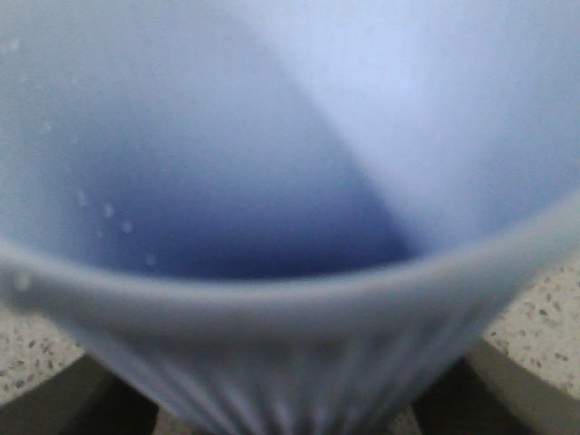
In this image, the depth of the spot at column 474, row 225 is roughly 101 millimeters.
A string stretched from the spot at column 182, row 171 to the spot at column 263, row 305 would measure 30 millimeters.
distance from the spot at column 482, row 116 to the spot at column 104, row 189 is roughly 73 millimeters
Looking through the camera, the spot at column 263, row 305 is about 87 millimeters away.
